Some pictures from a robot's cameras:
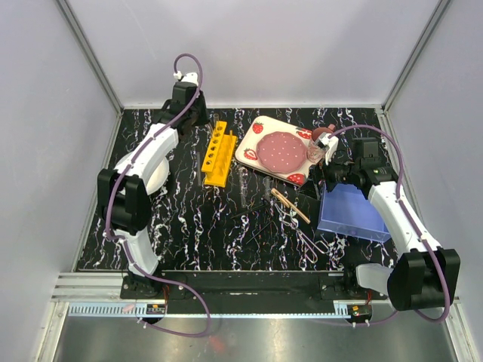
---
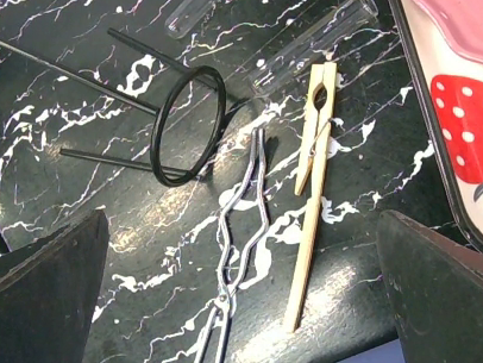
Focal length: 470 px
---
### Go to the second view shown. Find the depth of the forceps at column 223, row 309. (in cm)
32.5 centimeters

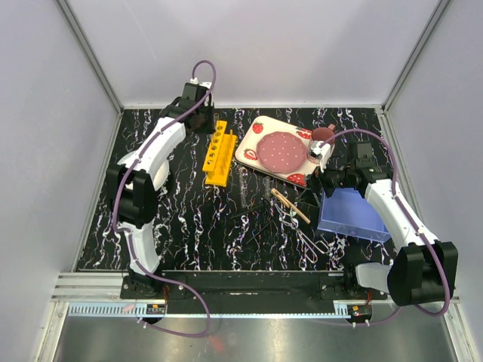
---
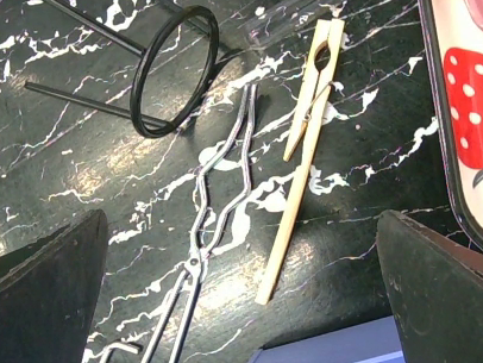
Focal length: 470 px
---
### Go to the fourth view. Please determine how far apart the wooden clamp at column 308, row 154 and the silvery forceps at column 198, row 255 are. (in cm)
9.6 centimeters

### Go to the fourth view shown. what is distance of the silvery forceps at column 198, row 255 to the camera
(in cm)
30.3 centimeters

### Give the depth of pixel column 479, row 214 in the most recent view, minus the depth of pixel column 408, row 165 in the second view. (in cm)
-4.1 centimeters

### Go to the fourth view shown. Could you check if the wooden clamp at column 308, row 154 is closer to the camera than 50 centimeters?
yep

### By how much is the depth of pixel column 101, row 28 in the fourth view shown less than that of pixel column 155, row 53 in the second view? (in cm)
7.4 centimeters

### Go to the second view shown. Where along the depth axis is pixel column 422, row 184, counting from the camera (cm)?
29.3 centimeters

